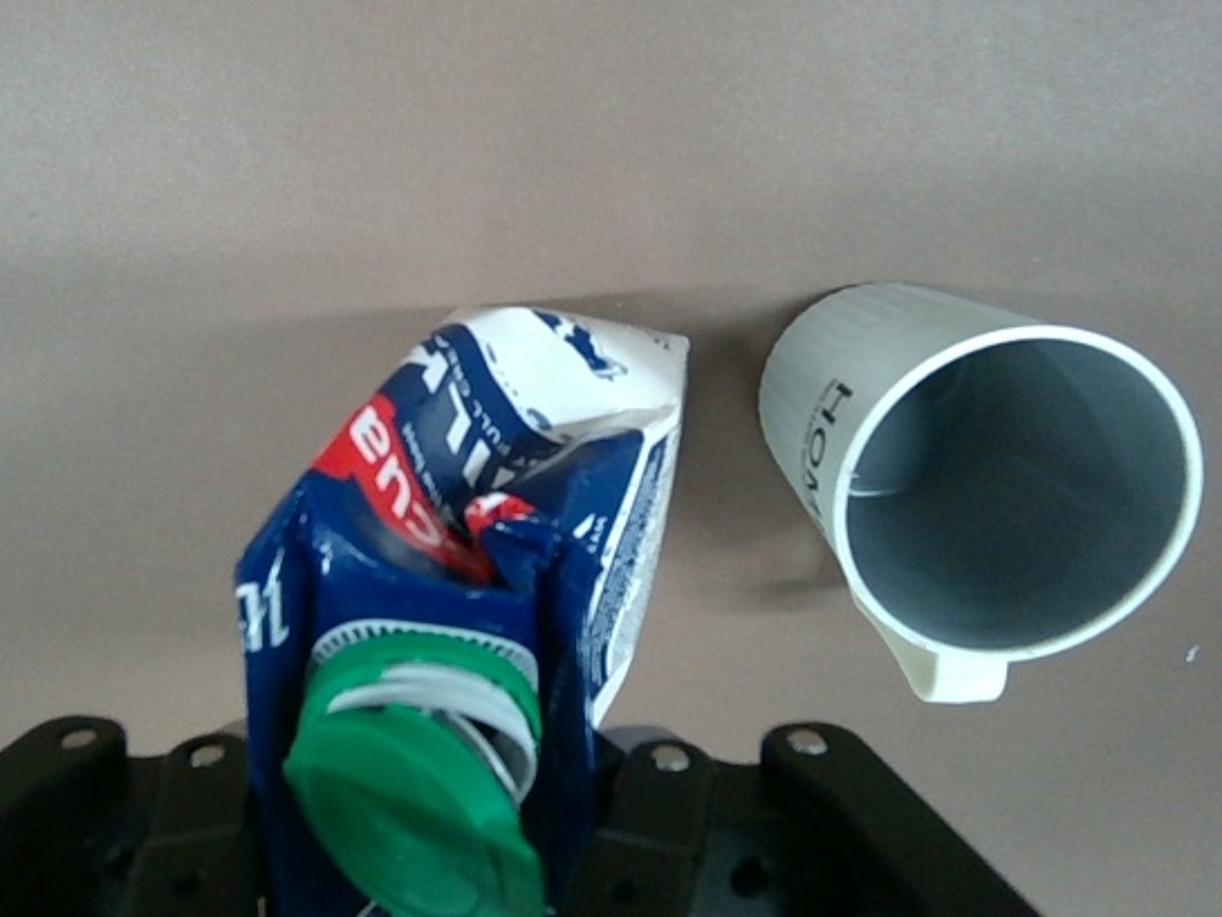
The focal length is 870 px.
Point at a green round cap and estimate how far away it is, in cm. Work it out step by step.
Pixel: (418, 821)
Edges: (288, 779), (494, 774)
Span in pixels = √((494 - 288)² + (779 - 774)²) = 206 px
Actual span ≈ 2.5 cm
Distance = focal length · actual span / span in pixels = 870 · 2.5 / 206 = 10.6 cm
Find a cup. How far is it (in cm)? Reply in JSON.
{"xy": [994, 467], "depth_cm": 26.4}
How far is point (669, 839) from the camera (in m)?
0.10
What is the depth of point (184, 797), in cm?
10.4
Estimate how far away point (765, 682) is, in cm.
32.1
